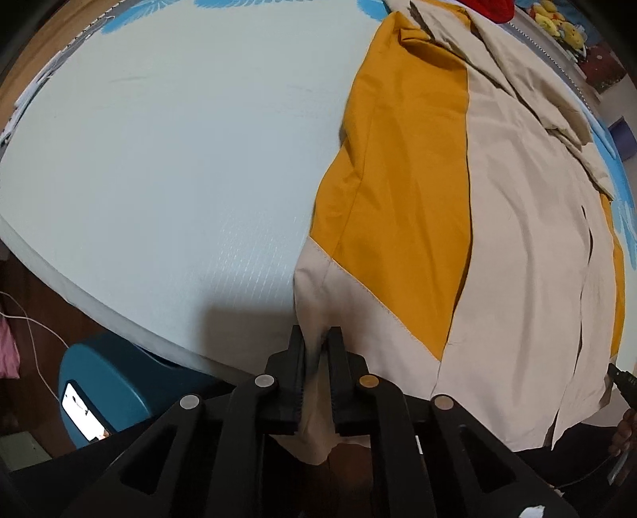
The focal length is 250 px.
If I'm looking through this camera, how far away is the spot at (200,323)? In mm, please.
128 millimetres.
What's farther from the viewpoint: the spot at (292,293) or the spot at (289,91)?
The spot at (289,91).
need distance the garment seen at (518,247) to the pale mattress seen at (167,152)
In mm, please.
282 millimetres.
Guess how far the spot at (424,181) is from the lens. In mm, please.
141 millimetres.
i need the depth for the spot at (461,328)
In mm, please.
139 millimetres.
